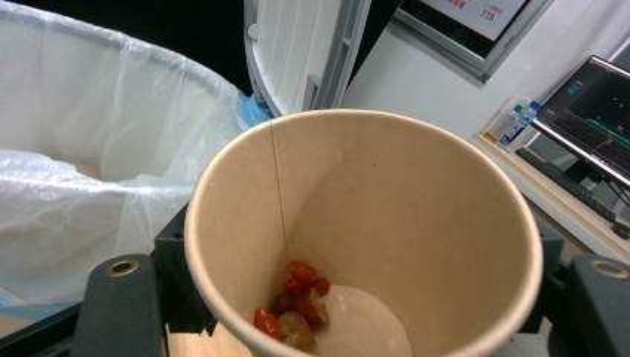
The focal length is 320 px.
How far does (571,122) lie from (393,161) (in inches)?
71.03

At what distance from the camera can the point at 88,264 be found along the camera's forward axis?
163mm

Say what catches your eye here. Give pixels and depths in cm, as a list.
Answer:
- brown paper cup (363,229): 13.2 cm
- dark monitor (586,104): 143.4 cm

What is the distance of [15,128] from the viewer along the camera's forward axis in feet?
0.876

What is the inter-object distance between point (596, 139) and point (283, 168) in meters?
1.815

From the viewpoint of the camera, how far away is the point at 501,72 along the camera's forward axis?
126.0 centimetres

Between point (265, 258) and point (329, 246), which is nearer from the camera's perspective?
point (265, 258)

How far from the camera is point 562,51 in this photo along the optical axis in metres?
1.226

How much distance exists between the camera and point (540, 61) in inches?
46.51

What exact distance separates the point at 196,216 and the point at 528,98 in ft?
5.002

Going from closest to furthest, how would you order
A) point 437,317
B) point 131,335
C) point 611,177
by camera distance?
point 131,335 → point 437,317 → point 611,177

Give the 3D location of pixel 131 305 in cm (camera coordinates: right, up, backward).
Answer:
(-3.2, -2.2, -5.5)

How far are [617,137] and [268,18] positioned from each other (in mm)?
1724

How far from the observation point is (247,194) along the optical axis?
93 mm

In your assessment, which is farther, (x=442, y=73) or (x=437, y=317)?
(x=442, y=73)

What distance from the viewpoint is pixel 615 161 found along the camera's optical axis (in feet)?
4.479

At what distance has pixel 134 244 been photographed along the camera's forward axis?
165mm

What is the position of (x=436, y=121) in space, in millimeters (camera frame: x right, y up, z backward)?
(553, 259, -1460)
